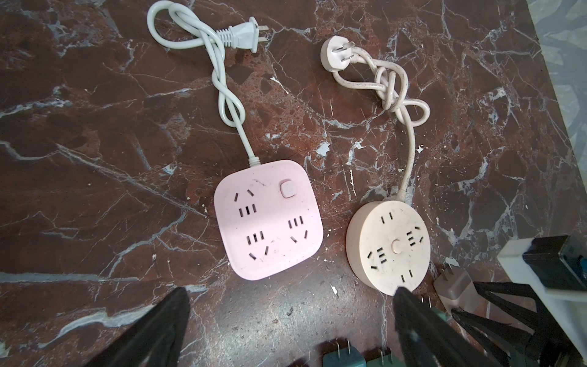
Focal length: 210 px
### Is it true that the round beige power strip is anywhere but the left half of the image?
Yes

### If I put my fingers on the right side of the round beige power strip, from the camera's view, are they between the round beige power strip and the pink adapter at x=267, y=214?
No

